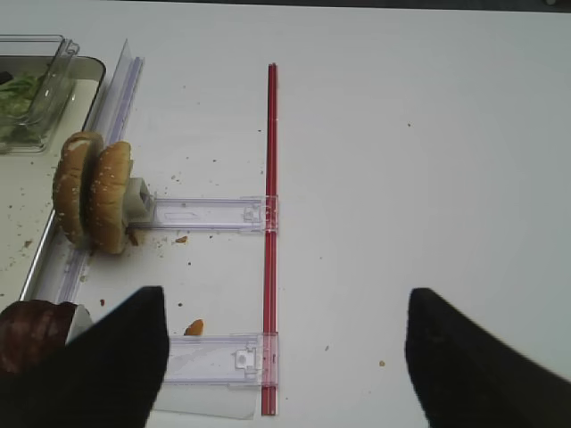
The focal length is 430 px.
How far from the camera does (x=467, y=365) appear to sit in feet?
0.272

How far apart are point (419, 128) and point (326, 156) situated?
0.109 m

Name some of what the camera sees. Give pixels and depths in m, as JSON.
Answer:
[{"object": "red strip", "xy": [270, 179], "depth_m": 0.414}]

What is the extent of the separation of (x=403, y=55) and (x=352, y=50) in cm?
6.2

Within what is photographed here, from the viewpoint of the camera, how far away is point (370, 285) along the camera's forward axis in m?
0.355

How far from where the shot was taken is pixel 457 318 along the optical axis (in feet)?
0.318

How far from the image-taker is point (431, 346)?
10.1 centimetres

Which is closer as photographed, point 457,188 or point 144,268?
point 144,268

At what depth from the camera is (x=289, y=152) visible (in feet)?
1.438

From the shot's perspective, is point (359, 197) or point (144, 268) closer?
point (144, 268)

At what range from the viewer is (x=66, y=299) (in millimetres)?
338

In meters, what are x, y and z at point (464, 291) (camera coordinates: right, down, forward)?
(0.143, 0.073, 0.355)

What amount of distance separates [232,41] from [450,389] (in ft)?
1.706

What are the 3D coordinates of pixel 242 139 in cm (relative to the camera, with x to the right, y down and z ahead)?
(-4.7, -6.3, 44.6)

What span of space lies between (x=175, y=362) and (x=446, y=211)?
26.4cm

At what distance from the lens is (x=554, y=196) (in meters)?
0.412

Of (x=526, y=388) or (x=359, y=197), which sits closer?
(x=526, y=388)

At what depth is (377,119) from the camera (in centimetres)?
47.0
